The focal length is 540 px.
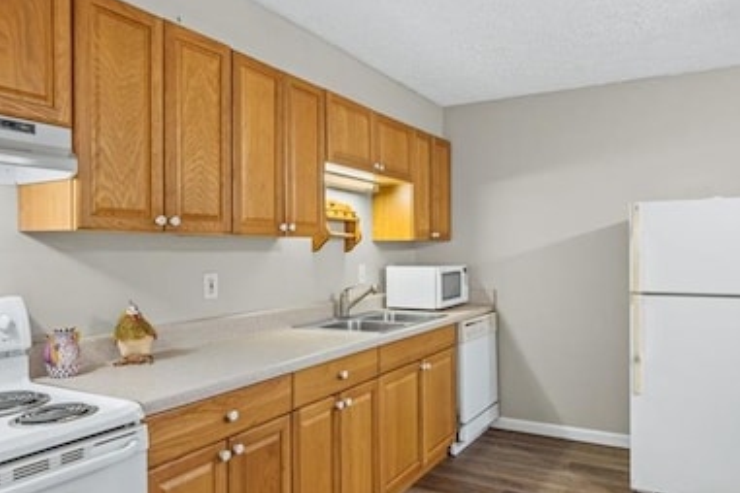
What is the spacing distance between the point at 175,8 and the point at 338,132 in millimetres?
993

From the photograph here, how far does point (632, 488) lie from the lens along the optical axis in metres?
2.80

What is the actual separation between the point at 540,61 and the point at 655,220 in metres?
1.21

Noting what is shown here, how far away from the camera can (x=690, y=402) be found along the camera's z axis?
2.64 metres

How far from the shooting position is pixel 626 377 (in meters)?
3.49

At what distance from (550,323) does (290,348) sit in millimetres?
2214

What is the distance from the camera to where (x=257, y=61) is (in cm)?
248

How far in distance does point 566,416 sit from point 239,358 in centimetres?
260

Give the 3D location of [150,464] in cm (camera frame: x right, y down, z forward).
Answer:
(-60, 61, 157)

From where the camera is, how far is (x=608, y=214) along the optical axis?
3595 millimetres

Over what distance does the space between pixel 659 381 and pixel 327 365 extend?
178cm

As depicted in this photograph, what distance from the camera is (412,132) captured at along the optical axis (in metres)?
3.72

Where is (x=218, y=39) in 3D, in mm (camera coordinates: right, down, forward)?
(-638, -886, 2416)

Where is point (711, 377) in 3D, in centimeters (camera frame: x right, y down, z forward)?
(174, 67, 259)

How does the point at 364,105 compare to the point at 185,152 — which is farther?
the point at 364,105

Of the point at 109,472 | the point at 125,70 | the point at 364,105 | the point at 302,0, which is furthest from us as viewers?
the point at 364,105

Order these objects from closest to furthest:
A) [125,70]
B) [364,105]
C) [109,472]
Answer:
[109,472]
[125,70]
[364,105]

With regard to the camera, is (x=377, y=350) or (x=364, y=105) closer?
(x=377, y=350)

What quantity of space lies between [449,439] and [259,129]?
2.19 m

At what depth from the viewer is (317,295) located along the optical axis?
323cm

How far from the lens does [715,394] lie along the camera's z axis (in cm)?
258

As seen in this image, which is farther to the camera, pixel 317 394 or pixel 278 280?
pixel 278 280

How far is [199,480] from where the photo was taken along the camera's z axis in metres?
1.71
